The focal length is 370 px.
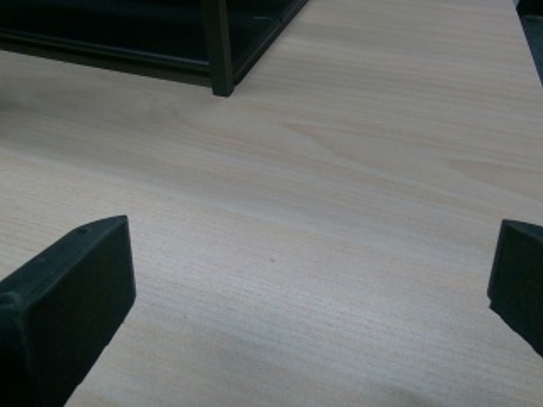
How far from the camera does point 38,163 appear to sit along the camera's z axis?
0.267 meters

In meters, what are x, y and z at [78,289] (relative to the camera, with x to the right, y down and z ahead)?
(-0.035, 0.016, 0.067)

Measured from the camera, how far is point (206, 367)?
170 millimetres

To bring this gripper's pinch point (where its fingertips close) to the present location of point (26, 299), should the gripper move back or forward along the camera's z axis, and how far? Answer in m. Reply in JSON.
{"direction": "back", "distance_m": 0.056}

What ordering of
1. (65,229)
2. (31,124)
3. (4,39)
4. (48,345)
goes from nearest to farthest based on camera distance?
(48,345) → (65,229) → (31,124) → (4,39)

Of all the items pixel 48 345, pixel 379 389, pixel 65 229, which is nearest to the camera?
pixel 48 345

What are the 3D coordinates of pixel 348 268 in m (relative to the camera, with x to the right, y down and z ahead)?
(0.043, 0.037, 0.207)

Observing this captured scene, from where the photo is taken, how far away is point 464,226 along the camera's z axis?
0.745 ft

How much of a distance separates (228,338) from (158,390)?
0.123 ft

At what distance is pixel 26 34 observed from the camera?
1.193ft

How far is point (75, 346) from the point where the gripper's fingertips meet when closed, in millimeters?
67

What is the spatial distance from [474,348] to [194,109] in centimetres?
26.2

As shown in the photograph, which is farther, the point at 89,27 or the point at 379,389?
the point at 89,27

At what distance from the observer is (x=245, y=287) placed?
19.9 cm

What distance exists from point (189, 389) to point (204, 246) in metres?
0.079

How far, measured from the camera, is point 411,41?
40.2cm

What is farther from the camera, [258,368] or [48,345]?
[258,368]

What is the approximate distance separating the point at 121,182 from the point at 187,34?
0.594 ft

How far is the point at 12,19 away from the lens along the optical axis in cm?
38.5

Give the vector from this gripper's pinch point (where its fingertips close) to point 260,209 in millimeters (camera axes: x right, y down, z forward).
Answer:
(-17, -3, 126)

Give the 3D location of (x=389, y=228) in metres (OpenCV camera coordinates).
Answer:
(0.073, 0.015, 0.227)

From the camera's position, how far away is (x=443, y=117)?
307mm

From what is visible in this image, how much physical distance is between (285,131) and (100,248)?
23.4cm

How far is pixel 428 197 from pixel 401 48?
22.2 centimetres

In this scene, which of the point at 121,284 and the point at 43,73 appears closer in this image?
the point at 121,284

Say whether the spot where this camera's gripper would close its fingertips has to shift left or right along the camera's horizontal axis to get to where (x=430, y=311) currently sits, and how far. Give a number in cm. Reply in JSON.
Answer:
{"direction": "right", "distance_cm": 7.2}

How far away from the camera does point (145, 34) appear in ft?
1.169
